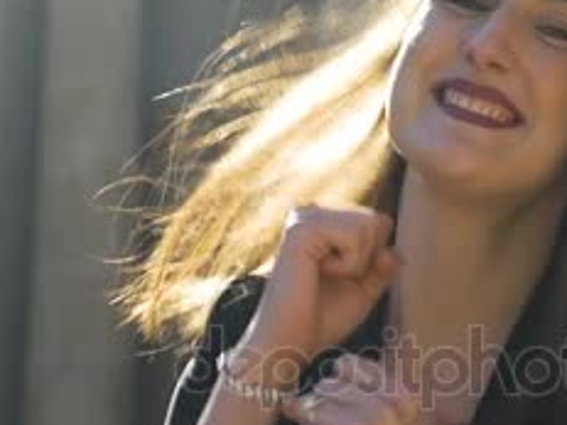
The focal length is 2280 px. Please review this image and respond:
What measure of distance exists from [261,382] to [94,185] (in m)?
22.0

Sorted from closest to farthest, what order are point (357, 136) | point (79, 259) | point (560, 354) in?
point (560, 354) < point (357, 136) < point (79, 259)

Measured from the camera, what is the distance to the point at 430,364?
2832 mm

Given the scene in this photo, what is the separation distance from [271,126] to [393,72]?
0.44 meters

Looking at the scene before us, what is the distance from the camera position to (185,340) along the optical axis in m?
3.44

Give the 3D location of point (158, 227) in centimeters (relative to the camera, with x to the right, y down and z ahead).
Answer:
(-24, 3, 444)

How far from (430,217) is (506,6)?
0.28 metres

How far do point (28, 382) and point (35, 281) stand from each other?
1.10 metres

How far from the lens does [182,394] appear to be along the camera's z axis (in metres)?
2.90

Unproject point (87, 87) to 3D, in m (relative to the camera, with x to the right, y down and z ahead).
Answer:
(-2.13, -1.36, 24.97)

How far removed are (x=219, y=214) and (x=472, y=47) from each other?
0.67m

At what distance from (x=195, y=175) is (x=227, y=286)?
1846 cm

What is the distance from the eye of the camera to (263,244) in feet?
10.6

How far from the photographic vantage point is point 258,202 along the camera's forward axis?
330 cm

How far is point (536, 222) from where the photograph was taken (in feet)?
9.42

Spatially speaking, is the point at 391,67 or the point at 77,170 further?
the point at 77,170

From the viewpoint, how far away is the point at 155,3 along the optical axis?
2688 cm

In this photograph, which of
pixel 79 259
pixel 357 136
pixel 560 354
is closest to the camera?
pixel 560 354

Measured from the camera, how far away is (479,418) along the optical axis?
2692mm

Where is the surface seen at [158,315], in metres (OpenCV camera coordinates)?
(-0.18, 0.15, 3.32)

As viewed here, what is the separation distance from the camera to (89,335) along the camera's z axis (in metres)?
24.4

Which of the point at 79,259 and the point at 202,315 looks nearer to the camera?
the point at 202,315

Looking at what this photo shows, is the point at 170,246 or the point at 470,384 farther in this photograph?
the point at 170,246
